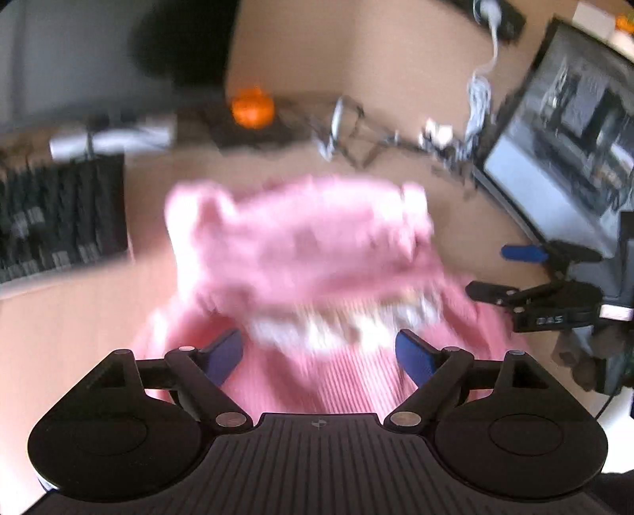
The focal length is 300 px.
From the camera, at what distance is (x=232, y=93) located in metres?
0.360

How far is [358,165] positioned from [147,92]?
299mm

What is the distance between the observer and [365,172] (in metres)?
0.411

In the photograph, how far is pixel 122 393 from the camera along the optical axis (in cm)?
6.2

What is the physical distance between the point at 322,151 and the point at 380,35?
21.1 centimetres

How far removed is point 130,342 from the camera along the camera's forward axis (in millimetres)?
178

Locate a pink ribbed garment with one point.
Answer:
[309, 254]

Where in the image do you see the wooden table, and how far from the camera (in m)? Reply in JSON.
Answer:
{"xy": [79, 317], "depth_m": 0.172}

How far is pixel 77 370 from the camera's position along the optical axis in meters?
0.149

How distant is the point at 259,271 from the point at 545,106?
57.1 cm

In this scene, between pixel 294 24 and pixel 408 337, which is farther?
pixel 294 24

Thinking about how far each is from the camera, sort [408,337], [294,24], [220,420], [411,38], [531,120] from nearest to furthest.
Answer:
[220,420]
[408,337]
[294,24]
[411,38]
[531,120]

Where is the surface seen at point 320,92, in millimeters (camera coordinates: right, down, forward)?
(6, -261, 402)

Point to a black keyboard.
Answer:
(60, 214)

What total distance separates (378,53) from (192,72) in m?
0.298

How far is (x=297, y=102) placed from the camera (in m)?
0.401

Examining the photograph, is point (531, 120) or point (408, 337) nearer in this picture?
point (408, 337)

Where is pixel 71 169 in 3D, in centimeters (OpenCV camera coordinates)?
(-23.1, -8.9, 20.1)

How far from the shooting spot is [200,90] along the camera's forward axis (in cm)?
23.0

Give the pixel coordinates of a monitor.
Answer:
(567,131)

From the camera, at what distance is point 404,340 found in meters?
0.130
